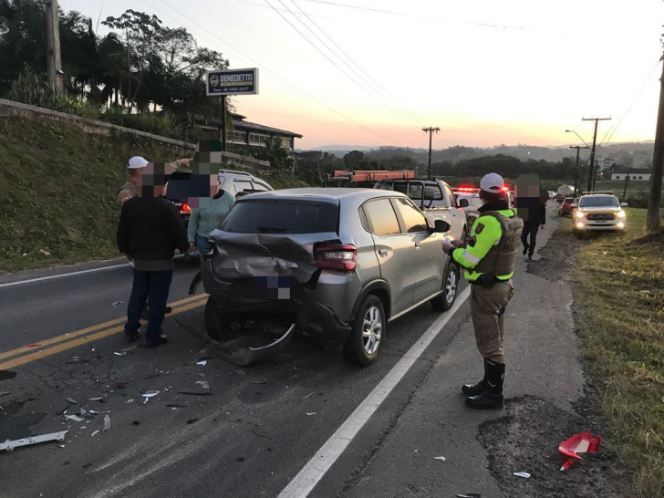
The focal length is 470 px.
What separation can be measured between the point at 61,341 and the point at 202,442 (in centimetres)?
267

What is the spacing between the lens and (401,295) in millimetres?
5289

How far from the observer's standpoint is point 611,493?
2838 millimetres

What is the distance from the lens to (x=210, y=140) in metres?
6.13

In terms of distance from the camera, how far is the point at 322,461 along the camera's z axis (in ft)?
10.2

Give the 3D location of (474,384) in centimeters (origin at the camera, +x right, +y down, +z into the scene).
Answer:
(134, 127, 437)

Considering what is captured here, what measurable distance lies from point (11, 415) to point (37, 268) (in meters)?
6.53

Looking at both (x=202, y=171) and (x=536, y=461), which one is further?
(x=202, y=171)

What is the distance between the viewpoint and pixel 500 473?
302cm

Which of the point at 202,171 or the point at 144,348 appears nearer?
the point at 144,348

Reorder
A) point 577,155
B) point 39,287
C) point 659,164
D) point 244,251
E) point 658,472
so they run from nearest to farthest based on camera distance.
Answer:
point 658,472, point 244,251, point 39,287, point 659,164, point 577,155

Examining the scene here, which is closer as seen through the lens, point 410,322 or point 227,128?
point 410,322

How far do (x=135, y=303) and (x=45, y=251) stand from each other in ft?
22.2

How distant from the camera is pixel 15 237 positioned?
10594 mm

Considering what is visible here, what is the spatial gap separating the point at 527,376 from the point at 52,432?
4.13 m

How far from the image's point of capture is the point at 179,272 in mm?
8922

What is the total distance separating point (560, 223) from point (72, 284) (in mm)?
24681

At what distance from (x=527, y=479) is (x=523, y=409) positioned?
1005 mm

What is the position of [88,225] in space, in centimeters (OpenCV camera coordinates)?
(-651, -62, 1246)

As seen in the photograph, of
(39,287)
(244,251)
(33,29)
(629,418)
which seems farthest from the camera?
(33,29)

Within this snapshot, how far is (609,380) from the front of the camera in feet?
14.5

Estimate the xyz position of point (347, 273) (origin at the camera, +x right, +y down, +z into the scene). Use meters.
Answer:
(0.15, 0.22, 4.30)

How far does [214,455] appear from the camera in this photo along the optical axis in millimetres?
3148
